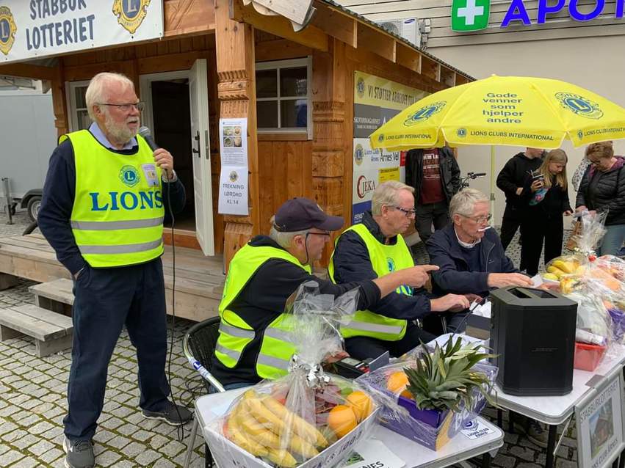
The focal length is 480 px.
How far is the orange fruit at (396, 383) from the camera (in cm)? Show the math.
Opposite edges: (397, 371), (397, 393)
Physical size ≈ 7.8 cm
Size in the image = 393 - 371 = 22 px
Distance = focal length · physical size / size in the image = 480 · 7.8 / 22 = 170.2 cm
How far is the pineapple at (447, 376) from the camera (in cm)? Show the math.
Opposite edges: (406, 385), (492, 385)
Physical size ≈ 27.1 cm
Size in the image = 492 - 406 = 86 px
Distance = focal length · physical size / size in the image = 480 · 27.1 / 86 = 151.3 cm
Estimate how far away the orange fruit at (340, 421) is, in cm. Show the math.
Opposite edges: (329, 427), (353, 410)
Physical size ≈ 8.6 cm
Size in the image = √((353 - 329)² + (427 - 410)²) = 29 px
Distance = focal length · physical size / size in the image = 480 · 8.6 / 29 = 142.3 cm
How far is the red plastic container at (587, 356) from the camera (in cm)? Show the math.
Opposite edges: (574, 355), (604, 355)
Physical size ≈ 12.7 cm
Size in the image = 604 - 574 = 30 px
Distance = focal length · physical size / size in the image = 480 · 12.7 / 30 = 203.2 cm
